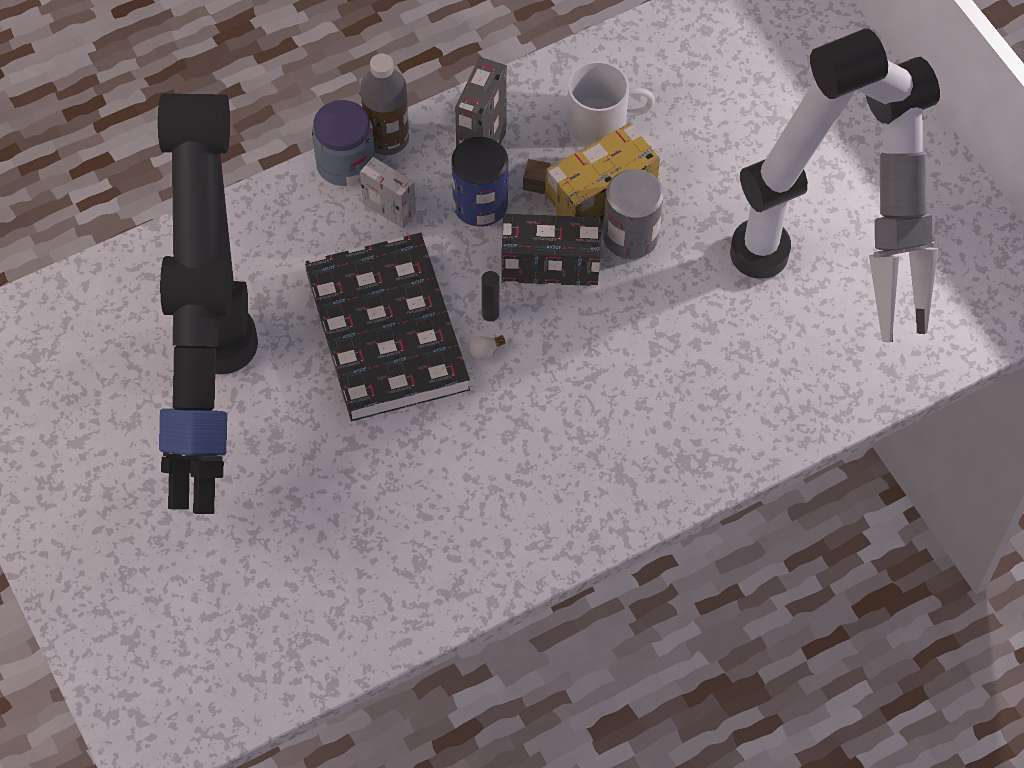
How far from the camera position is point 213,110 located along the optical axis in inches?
101.08

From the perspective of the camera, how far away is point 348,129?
115.53 inches

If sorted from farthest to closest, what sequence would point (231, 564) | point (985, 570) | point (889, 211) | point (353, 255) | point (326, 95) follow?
point (326, 95) → point (985, 570) → point (353, 255) → point (231, 564) → point (889, 211)

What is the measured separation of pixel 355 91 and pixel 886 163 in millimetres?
1791

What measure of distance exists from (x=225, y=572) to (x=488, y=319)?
47.9 cm

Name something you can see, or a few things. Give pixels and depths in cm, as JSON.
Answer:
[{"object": "box", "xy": [594, 172], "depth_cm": 293.0}, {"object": "can", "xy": [632, 213], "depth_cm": 286.1}]

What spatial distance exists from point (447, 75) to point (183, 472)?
1.712m

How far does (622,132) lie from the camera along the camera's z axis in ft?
9.713

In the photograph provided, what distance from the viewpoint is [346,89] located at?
4.175 meters

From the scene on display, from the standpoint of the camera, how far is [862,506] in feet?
12.373

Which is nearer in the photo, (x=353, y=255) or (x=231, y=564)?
(x=231, y=564)

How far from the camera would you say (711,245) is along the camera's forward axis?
2.967m

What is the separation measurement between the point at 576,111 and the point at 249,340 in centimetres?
54.1

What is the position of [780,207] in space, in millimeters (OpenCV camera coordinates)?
(339, -223, 2822)

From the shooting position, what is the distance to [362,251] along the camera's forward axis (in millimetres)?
2925

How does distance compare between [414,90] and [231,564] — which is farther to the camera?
[414,90]

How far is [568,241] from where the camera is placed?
288.3 cm

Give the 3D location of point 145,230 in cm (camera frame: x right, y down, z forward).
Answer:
(-48.7, -20.4, 297.2)
